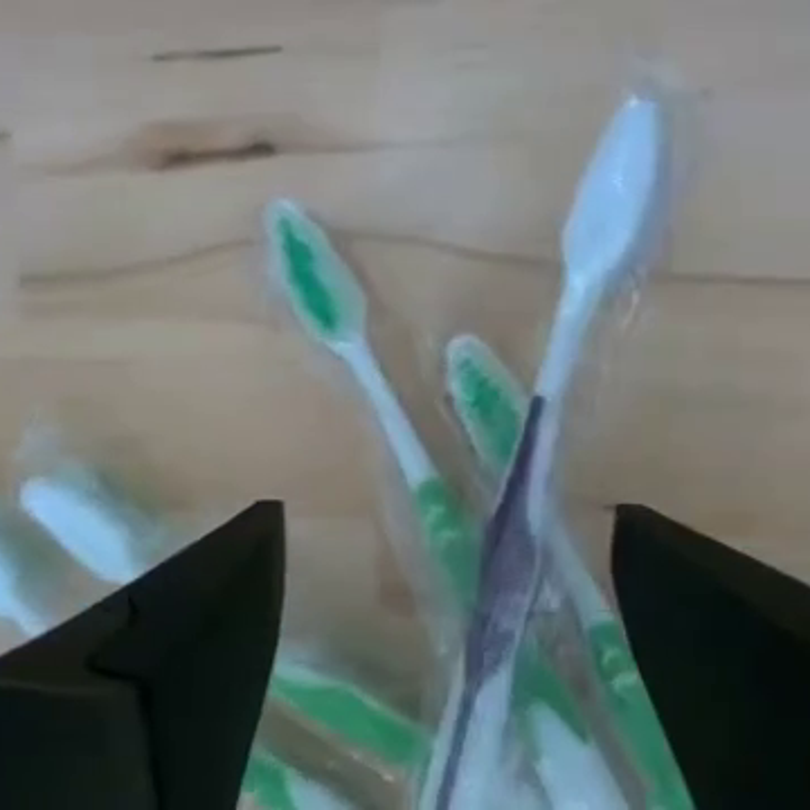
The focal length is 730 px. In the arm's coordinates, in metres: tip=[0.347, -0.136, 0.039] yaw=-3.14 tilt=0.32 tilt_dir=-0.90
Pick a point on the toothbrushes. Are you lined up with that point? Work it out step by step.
Toothbrushes: at (516, 518)
Spot straight below the gripper: (476, 466)
Error right in the image ≈ 0.008 m
Error up in the image ≈ -0.011 m
Image right, in the arm's axes = (cos(yaw), sin(yaw)) = (cos(-3.14), sin(-3.14)) = (-1.000, -0.002)
Image up, in the arm's axes = (-sin(yaw), cos(yaw)) = (0.002, -1.000)
Move = error right × image right + error up × image up = 0.008 × (-1.000, -0.002) + (-0.011) × (0.002, -1.000) = (-0.008, 0.011) m
Goal = tip + move = (0.347, -0.136) + (-0.008, 0.011) = (0.339, -0.125) m
Length of the move = √((-0.008)² + 0.011²) = 0.014 m
Lined up (within 0.02 m)? 0.014 < 0.02, so yes
